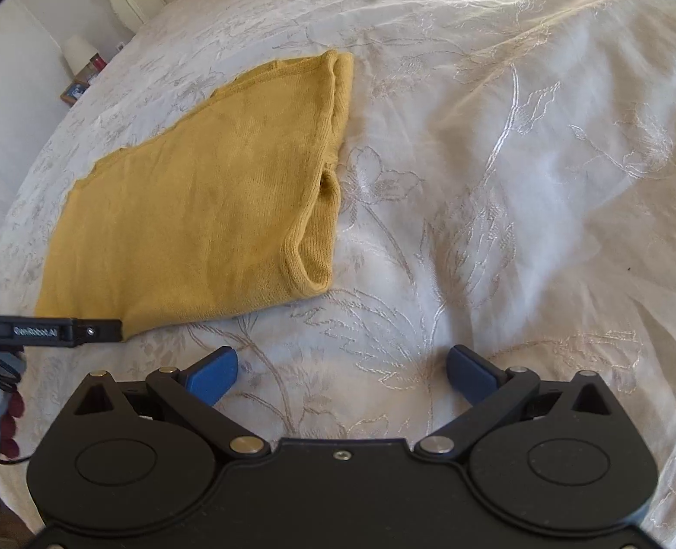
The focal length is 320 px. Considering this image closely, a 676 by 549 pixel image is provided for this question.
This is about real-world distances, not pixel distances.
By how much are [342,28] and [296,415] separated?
34.8 cm

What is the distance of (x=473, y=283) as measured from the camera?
0.12 meters

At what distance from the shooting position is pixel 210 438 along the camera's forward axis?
57mm

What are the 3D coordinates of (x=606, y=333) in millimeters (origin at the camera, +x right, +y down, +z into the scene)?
(105, 23, 91)

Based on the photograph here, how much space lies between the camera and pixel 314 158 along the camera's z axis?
182mm

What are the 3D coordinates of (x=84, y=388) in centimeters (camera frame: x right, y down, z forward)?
(-7.3, 3.2, 6.6)

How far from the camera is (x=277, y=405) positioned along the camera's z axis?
125 millimetres

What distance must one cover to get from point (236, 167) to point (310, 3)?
1.222ft

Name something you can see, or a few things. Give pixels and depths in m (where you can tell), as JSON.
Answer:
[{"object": "low wooden stand", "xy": [79, 90]}, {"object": "garment", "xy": [202, 200], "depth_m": 0.203}, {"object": "white wall", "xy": [25, 110]}, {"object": "white bedspread", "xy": [492, 174], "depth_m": 0.141}]

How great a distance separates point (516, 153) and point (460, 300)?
8.7 cm

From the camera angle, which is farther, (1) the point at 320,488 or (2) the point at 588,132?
(2) the point at 588,132

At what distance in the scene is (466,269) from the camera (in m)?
0.13

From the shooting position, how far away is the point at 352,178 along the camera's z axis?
174mm

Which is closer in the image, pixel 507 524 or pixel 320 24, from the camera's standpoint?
pixel 507 524

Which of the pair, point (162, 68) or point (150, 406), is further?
point (162, 68)

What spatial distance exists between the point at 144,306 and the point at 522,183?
22.9cm

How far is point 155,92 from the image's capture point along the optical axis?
0.40 m

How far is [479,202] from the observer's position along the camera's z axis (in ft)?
0.45
